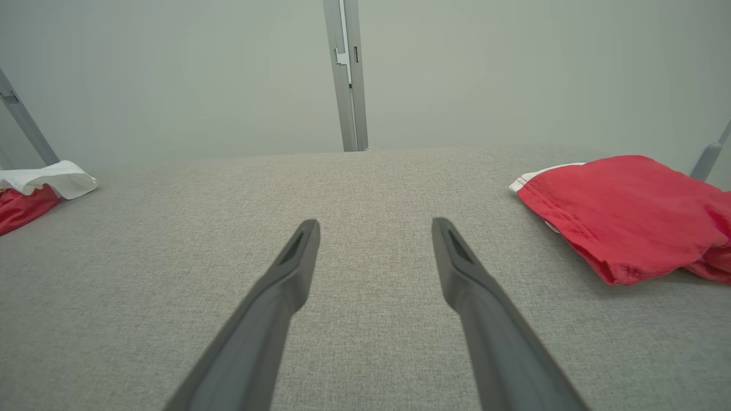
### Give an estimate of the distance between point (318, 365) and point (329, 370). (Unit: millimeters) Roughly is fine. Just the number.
9

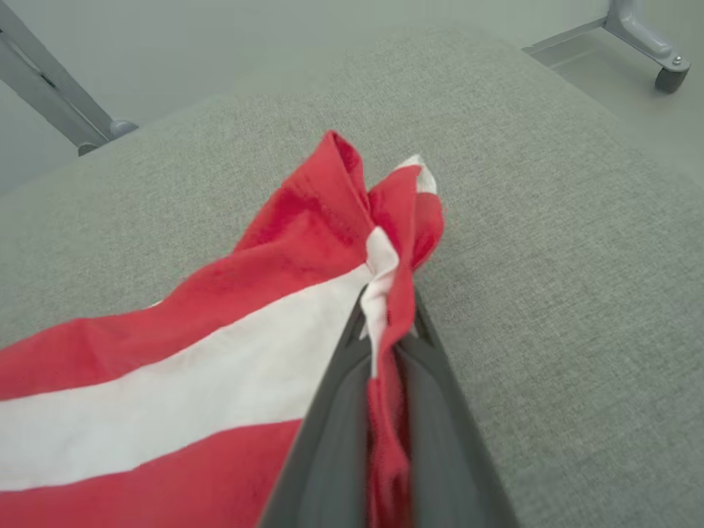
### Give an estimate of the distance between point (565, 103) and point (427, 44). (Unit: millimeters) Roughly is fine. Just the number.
115

